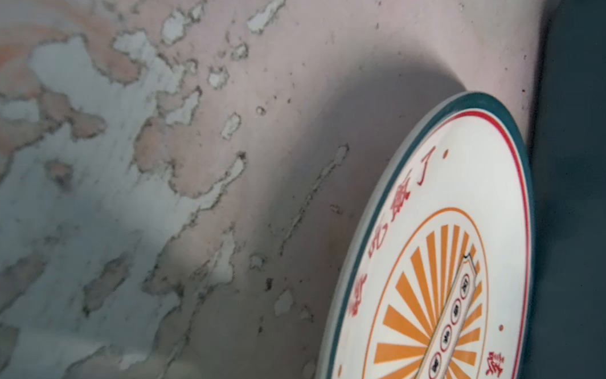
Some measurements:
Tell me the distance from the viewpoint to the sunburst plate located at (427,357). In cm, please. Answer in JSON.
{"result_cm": 15.1}
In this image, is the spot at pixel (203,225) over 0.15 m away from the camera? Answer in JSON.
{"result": false}
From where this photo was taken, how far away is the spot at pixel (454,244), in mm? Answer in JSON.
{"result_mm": 161}
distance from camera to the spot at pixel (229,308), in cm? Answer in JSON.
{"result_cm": 10.1}
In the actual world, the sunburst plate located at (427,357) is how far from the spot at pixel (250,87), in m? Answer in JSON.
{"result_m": 0.120}
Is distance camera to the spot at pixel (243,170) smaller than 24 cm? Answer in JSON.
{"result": true}
